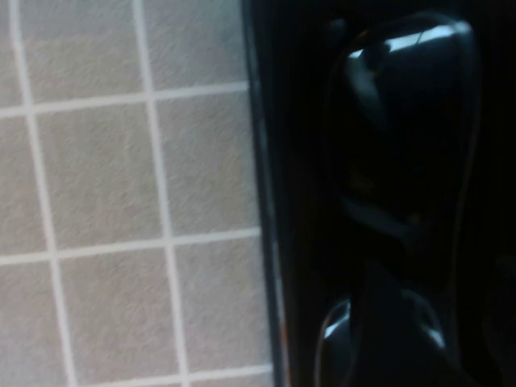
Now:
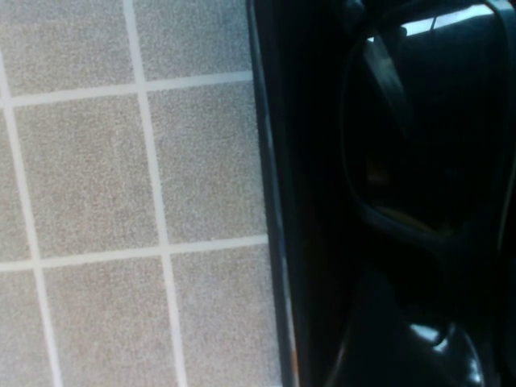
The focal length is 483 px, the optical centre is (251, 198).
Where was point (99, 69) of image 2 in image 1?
[113, 80]
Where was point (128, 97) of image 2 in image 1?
[138, 105]
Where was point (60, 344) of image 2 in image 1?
[72, 328]
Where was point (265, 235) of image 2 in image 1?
[258, 228]
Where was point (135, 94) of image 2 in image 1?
[144, 103]
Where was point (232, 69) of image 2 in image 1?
[230, 82]
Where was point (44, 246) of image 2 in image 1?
[60, 239]
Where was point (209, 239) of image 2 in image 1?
[208, 231]
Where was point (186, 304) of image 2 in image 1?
[187, 291]
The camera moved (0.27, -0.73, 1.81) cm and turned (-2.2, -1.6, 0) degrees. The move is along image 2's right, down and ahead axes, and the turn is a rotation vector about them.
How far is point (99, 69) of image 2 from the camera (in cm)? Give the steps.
Match in image 1: (113, 80)
Lens distortion: small
Corrected for the turn = (113, 80) rotated by (2.2, 1.6, 0) degrees = (126, 61)
Shift in x = 126 - 99 = 27 px
Pixels from centre = 126 - 251 = -125 px
Depth = (focal length × move right - pixels from centre × move ahead) / shift = (483 × 0.27 - (-125) × 1.81) / 27 = (130.41 - (-226.25)) / 27 = 356.66 / 27 = 13.2 cm
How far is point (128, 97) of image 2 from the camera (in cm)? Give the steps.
Match in image 1: (138, 105)
Lens distortion: small
Corrected for the turn = (138, 105) rotated by (2.2, 1.6, 0) degrees = (151, 86)
Shift in x = 151 - 128 = 23 px
Pixels from centre = 151 - 251 = -100 px
Depth = (focal length × move right - pixels from centre × move ahead) / shift = (483 × 0.27 - (-100) × 1.81) / 23 = (130.41 - (-181)) / 23 = 311.41 / 23 = 13.5 cm
